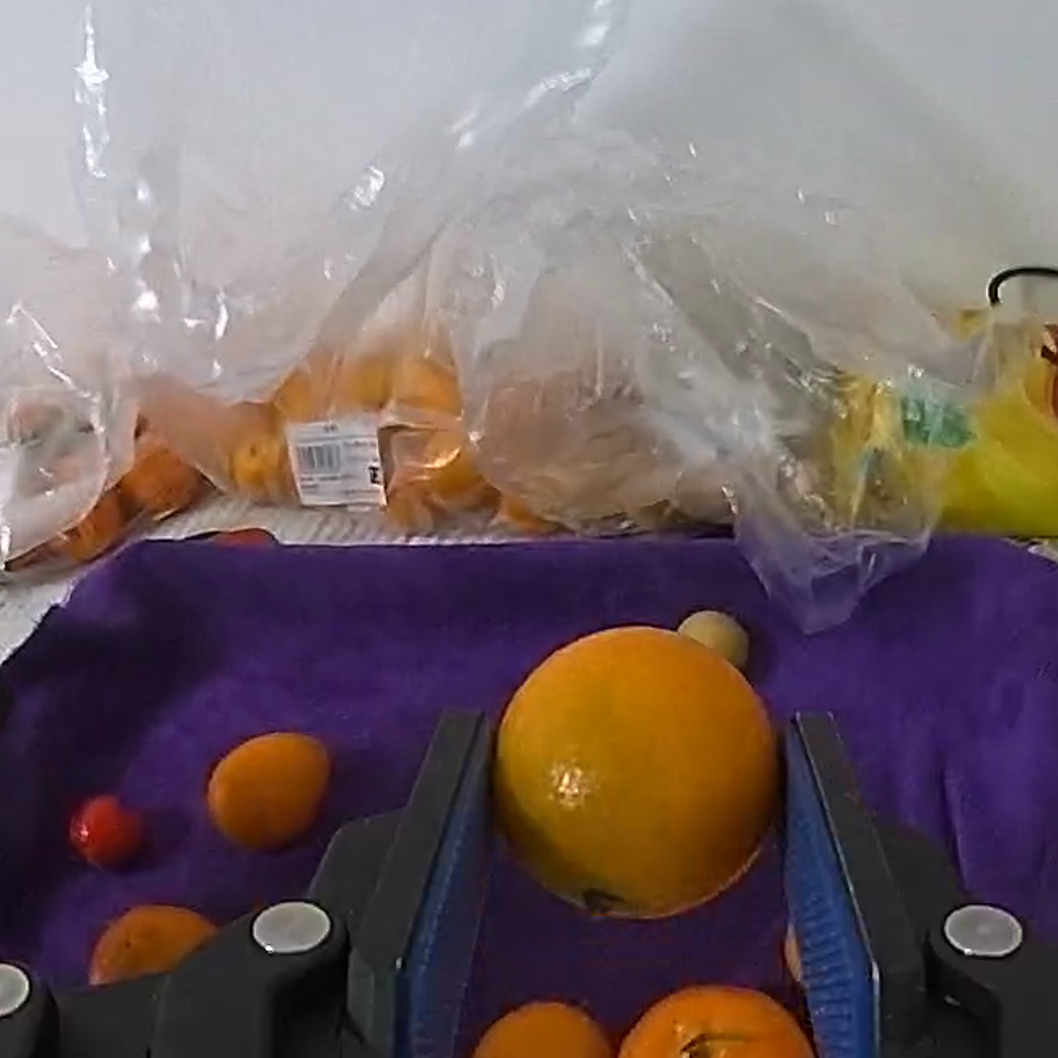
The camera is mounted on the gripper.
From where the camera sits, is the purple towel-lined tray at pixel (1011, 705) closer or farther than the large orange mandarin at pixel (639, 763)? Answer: farther
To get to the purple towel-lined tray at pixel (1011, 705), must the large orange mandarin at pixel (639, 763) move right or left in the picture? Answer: right
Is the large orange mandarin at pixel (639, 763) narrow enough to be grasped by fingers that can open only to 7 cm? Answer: Yes
